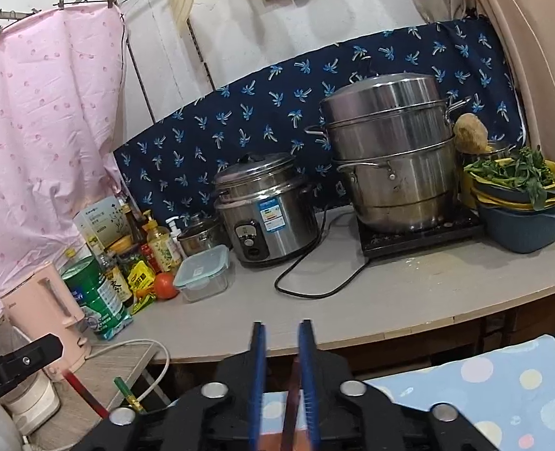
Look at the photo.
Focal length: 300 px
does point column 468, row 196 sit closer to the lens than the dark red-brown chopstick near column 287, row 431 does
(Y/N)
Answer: N
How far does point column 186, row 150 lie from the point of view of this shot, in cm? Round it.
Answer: 101 cm
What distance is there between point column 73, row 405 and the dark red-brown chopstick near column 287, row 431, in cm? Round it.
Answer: 49 cm
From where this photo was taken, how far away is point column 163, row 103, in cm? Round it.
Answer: 106 cm
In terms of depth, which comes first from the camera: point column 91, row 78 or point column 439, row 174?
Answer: point column 439, row 174
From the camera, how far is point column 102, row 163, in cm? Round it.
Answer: 98 cm
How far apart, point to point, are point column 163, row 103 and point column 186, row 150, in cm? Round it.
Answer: 26 cm
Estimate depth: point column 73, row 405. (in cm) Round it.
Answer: 40 cm
